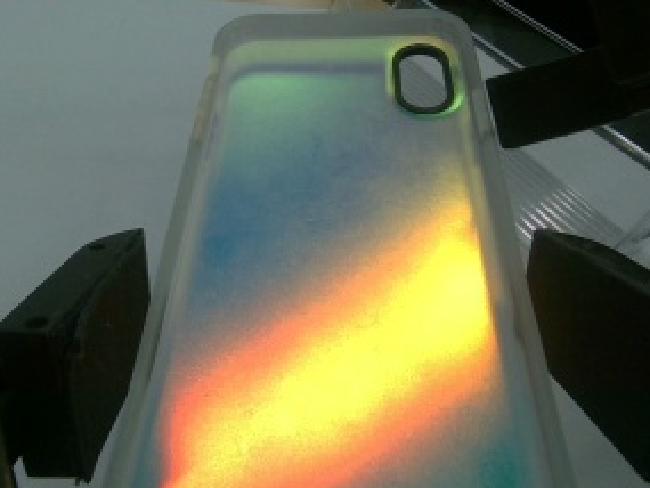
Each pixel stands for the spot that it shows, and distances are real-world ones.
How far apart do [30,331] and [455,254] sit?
71 millimetres

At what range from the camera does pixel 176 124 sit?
0.252 meters

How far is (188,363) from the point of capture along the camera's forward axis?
0.271 feet

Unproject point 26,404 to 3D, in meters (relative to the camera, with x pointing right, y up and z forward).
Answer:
(-0.043, -0.023, 0.066)

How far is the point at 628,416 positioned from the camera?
83 millimetres

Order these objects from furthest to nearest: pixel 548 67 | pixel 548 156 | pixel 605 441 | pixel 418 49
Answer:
1. pixel 548 156
2. pixel 605 441
3. pixel 548 67
4. pixel 418 49

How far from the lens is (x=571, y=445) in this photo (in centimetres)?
19.3

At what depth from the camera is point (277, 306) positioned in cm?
8.8

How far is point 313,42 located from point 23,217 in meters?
0.126

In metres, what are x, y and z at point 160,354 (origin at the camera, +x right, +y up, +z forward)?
(-0.029, -0.019, 0.083)

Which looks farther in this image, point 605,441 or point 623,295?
point 605,441

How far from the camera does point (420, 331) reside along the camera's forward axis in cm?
8.6

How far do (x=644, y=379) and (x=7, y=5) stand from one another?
1.151ft

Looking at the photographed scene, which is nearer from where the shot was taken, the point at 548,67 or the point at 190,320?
the point at 190,320

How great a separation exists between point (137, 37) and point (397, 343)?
29.4 cm

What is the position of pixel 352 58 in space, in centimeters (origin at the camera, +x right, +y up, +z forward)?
(0.7, 4.8, 12.8)

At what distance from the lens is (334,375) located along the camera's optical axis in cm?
8.2

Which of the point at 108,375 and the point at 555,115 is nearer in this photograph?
the point at 108,375

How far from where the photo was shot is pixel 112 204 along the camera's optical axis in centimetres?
19.7

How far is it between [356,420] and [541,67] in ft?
0.442

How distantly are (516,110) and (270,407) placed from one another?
13.3 cm

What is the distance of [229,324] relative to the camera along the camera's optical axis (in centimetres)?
8.6

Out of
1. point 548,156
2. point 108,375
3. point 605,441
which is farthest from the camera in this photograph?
point 548,156
